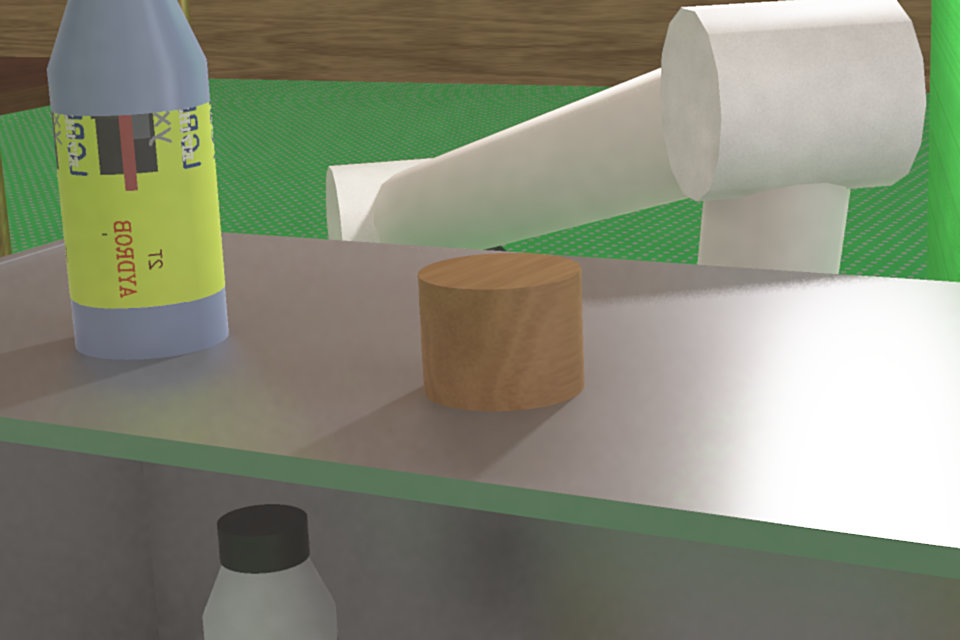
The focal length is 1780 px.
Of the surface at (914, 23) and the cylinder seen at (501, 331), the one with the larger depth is the surface at (914, 23).
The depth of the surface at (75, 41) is 49.0 centimetres.
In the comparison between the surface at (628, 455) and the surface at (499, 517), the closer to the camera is the surface at (628, 455).
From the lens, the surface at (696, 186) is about 64.3 centimetres away.
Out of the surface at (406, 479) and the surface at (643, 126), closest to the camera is the surface at (406, 479).
